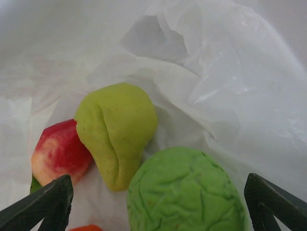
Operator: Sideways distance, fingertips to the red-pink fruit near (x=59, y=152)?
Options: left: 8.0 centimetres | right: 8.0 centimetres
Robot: left: 8.0 centimetres
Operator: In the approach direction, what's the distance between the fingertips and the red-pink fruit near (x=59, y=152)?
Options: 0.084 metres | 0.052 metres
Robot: 0.052 metres
